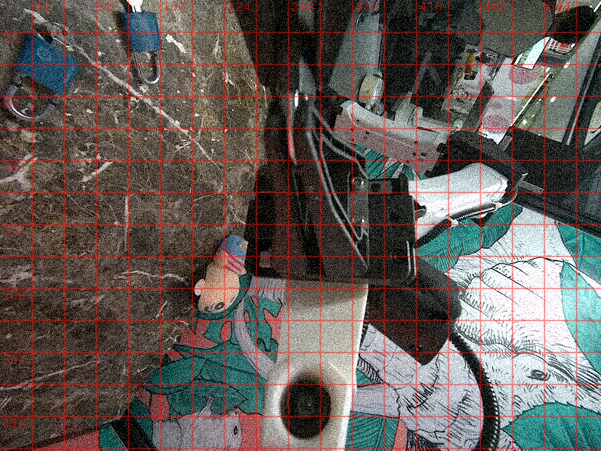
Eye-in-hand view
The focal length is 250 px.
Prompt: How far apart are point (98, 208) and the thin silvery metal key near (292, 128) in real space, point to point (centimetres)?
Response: 37.8

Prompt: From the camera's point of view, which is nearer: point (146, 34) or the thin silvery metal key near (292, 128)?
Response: thin silvery metal key near (292, 128)

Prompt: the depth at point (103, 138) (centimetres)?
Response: 30.8

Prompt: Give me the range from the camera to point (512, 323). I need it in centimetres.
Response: 59.6

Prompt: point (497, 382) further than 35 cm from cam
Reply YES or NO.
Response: YES

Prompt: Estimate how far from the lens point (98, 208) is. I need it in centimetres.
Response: 34.1

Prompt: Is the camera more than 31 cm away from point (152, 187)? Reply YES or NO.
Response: YES

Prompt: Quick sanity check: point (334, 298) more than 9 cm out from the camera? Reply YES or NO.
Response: YES

